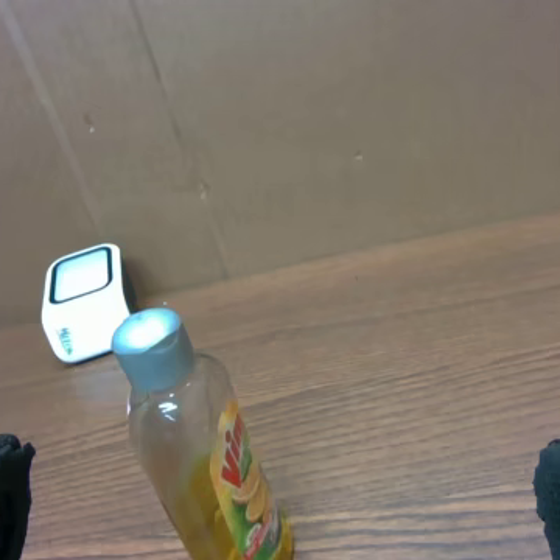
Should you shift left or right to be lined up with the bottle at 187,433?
To center on the bottle at 187,433, the arm must translate left.
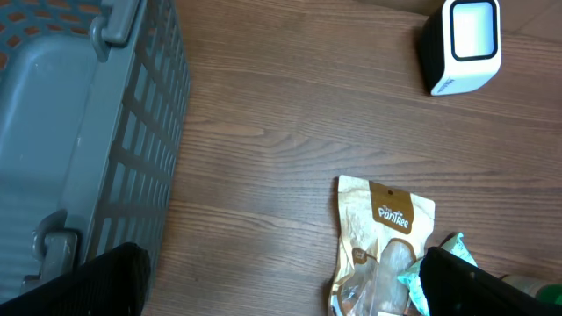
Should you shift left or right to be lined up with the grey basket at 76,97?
To center on the grey basket at 76,97, the arm must translate left.
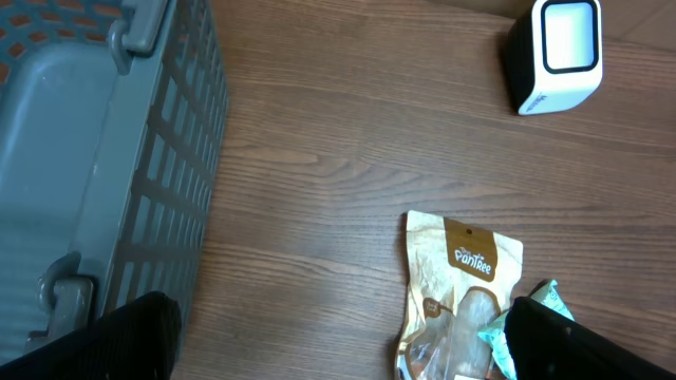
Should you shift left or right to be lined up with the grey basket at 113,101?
To center on the grey basket at 113,101, the arm must translate left.
